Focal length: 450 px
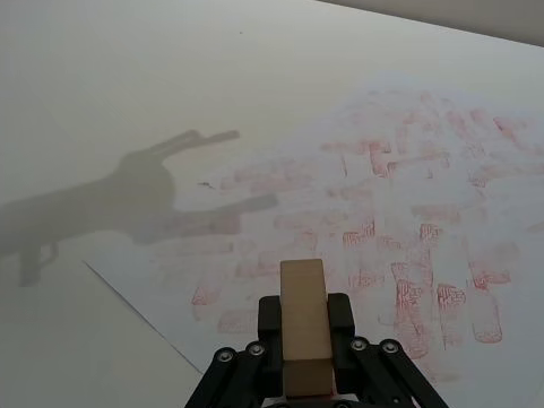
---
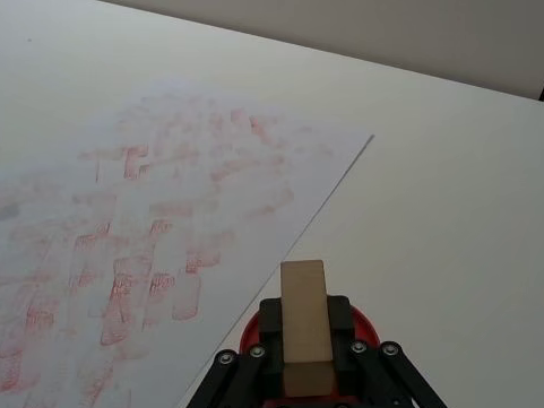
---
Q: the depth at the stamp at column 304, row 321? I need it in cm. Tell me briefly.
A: Roughly 15.7 cm from the viewpoint.
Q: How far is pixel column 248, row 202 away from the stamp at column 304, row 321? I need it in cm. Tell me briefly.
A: Just about 14.1 cm.
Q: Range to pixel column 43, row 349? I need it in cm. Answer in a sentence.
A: I'd estimate 20.8 cm.
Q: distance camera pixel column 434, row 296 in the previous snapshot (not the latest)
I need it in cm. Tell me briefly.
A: About 20.4 cm from the camera.
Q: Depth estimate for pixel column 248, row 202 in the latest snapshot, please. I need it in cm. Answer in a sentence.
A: Pixel column 248, row 202 in the latest snapshot sits about 28.8 cm away.
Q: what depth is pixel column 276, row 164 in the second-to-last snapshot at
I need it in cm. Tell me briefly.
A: Close to 29.1 cm.
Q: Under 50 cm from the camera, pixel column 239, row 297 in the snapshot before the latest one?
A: Yes.
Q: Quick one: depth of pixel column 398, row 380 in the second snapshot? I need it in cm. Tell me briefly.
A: Maybe 13.2 cm.
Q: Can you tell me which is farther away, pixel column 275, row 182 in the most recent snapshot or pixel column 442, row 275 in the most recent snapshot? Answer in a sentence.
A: It's pixel column 275, row 182 in the most recent snapshot.
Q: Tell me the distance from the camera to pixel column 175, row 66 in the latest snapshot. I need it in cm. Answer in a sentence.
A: I'd estimate 43.9 cm.
